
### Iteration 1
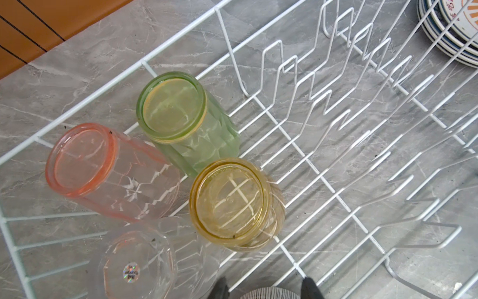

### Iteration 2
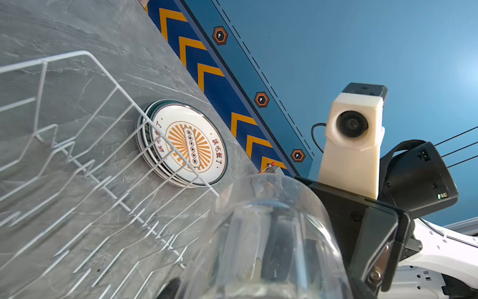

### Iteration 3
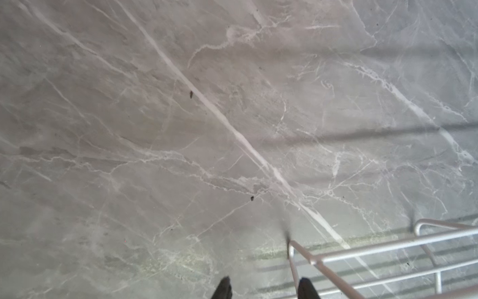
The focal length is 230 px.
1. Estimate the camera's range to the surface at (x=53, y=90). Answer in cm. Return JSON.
{"value_cm": 16.9}
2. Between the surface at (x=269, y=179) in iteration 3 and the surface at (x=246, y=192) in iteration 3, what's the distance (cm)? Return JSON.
{"value_cm": 2.0}
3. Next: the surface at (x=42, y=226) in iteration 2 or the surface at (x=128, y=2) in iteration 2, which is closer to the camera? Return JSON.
{"value": "surface at (x=42, y=226) in iteration 2"}
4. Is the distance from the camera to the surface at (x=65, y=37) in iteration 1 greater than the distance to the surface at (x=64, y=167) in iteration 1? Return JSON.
{"value": true}
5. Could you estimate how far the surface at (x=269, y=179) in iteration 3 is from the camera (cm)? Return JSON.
{"value_cm": 17.4}
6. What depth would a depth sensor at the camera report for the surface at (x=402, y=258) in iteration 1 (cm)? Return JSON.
{"value_cm": 22.8}
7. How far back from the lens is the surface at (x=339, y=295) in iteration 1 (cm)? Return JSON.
{"value_cm": 23.1}
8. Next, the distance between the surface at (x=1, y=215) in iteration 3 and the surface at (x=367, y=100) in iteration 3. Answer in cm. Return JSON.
{"value_cm": 27.2}
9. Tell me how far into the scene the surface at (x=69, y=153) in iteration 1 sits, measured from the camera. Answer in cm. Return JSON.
{"value_cm": 21.4}
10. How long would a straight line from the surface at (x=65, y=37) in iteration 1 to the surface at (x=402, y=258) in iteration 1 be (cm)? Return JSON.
{"value_cm": 60.7}
